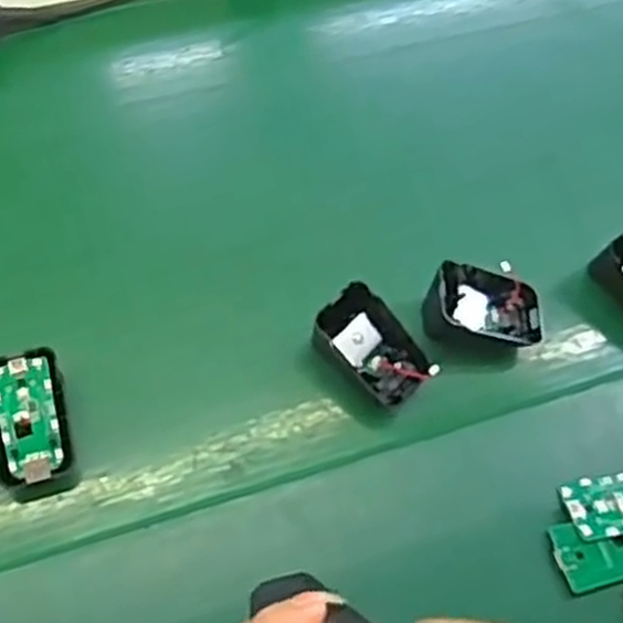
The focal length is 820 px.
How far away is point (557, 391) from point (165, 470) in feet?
0.801

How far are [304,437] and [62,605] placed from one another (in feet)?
0.514

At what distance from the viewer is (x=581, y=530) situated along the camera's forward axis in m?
0.491

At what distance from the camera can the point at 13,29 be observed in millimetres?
604

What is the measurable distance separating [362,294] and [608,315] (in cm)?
17.2

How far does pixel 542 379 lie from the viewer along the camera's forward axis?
0.552m

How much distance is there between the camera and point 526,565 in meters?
0.496

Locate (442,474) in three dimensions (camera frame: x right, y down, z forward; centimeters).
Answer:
(7.2, 9.0, 51.3)

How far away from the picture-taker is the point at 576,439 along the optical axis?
532 mm

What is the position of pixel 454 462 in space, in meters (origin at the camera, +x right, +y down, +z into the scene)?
(0.080, 0.083, 0.517)

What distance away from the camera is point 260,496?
0.468 m

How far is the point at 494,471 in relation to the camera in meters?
0.519

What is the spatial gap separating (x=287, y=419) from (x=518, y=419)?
0.466 ft

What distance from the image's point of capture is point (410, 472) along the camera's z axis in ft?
1.668

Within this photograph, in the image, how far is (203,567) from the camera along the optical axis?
0.449 meters

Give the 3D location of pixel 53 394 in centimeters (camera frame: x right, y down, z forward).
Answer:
(-14.4, 4.5, 45.6)

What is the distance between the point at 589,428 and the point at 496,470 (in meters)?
0.064
